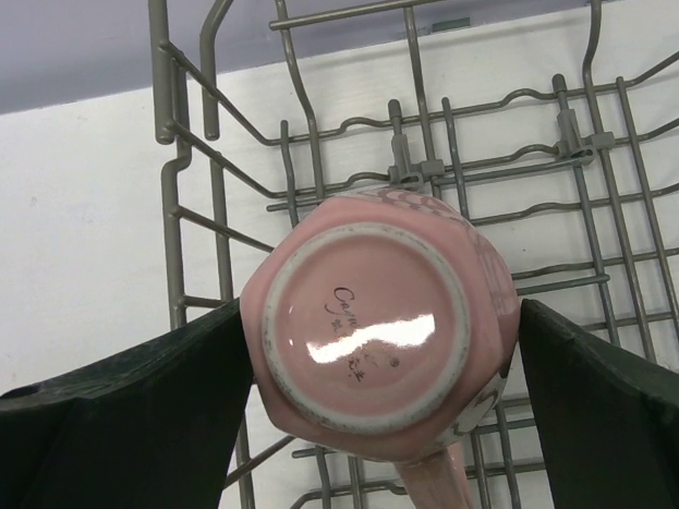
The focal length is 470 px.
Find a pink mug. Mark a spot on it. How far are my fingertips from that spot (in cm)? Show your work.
Where the fingertips would meet: at (389, 306), depth ≈ 14.9 cm
Pink mug: at (380, 307), depth ≈ 11.0 cm
Forward = object depth − fingertip depth = 11.0 − 14.9 = -3.9 cm
Right of the fingertips ≈ -0.1 cm
Down from the fingertips ≈ -0.4 cm
Distance = √(forward² + right² + down²) = √((-3.9)² + (-0.1)² + (-0.4)²) = 3.9 cm
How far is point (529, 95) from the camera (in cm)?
23.7
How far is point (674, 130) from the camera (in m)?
0.231
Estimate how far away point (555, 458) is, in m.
0.113
